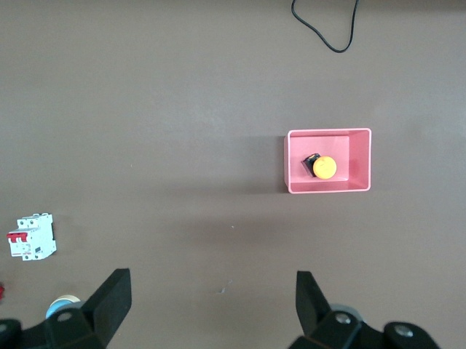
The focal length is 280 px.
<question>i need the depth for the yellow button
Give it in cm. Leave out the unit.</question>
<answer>47.1</answer>
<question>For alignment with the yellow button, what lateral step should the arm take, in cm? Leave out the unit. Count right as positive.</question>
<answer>16.4</answer>
